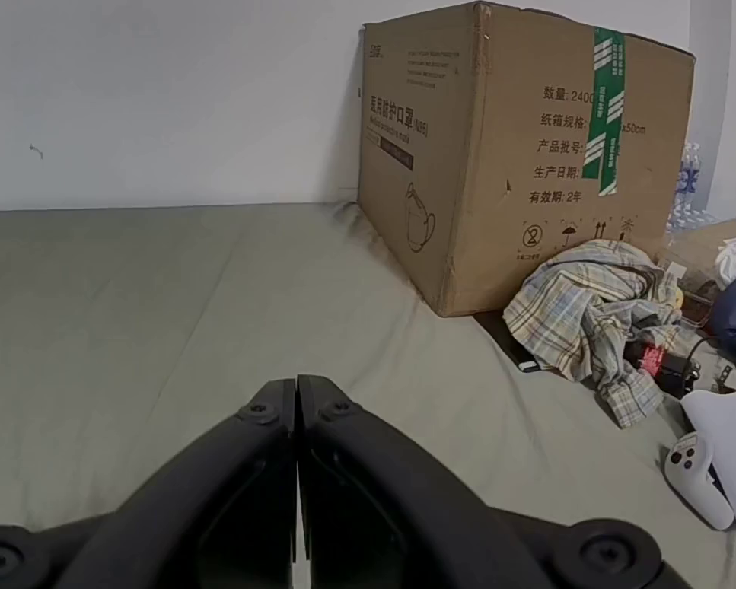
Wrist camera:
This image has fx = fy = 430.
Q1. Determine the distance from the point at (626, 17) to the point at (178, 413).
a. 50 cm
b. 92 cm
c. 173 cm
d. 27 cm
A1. c.

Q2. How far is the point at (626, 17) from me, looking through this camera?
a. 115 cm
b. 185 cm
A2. a.

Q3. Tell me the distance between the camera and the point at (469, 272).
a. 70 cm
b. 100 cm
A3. a.

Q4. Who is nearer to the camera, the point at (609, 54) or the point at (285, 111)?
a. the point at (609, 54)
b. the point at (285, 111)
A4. a.

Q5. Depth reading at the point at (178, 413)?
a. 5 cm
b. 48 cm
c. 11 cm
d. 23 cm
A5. b.

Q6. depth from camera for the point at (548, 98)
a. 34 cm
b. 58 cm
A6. b.

